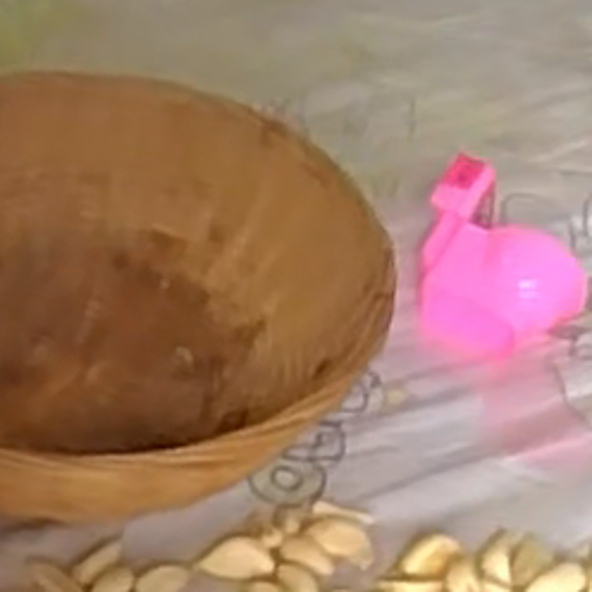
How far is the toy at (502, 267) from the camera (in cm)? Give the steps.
Endpoints: (476, 157), (476, 355)
Actual size ≈ 8.7 cm
Size in the image = 355 - 157 = 198 px
Focal length ≈ 1570 px
Distance = focal length · actual size / size in the image = 1570 · 8.7 / 198 = 69.0 cm
